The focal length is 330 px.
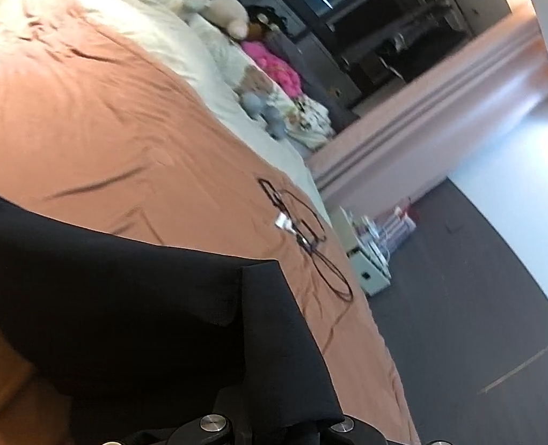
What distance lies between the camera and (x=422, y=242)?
5.733 feet

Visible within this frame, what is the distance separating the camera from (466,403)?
111.4 cm

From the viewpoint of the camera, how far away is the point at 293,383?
81 millimetres

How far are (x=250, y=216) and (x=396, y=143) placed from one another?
1235 mm

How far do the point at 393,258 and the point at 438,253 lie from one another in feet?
0.892

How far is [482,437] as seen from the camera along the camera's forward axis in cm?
98.2

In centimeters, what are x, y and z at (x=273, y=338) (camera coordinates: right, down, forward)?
(0.0, 3.5, 9.7)

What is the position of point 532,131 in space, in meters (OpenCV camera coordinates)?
(1.741, -0.703, 1.696)

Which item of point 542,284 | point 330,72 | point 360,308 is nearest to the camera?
point 360,308

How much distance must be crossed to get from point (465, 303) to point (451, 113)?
0.994 m

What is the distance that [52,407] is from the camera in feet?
0.554

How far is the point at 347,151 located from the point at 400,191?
43.3 cm

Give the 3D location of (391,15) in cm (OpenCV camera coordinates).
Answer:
(83.8, -155.0, 198.1)

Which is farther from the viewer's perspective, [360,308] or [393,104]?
[393,104]

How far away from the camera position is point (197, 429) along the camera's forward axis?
6.9 centimetres

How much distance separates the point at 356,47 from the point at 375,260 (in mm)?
1250

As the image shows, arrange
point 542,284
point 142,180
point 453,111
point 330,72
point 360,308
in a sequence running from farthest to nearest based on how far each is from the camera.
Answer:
point 330,72 > point 453,111 > point 542,284 > point 360,308 > point 142,180

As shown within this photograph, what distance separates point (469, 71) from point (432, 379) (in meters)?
1.576

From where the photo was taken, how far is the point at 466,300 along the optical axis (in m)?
1.406

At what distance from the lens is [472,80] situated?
1.444m

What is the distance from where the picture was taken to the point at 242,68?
1391 mm

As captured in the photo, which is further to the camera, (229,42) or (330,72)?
(330,72)
